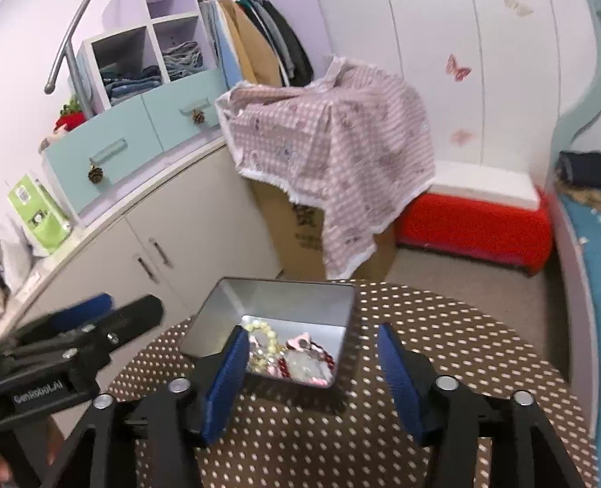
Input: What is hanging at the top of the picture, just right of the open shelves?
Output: Clothes
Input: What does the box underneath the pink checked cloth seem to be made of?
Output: It seems to be made of cardboard.
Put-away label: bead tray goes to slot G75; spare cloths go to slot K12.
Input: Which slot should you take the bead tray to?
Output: The bead tray should go to slot G75.
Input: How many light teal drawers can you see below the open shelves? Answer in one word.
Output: Two
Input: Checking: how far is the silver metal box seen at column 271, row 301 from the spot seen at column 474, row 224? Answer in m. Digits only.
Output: 1.084
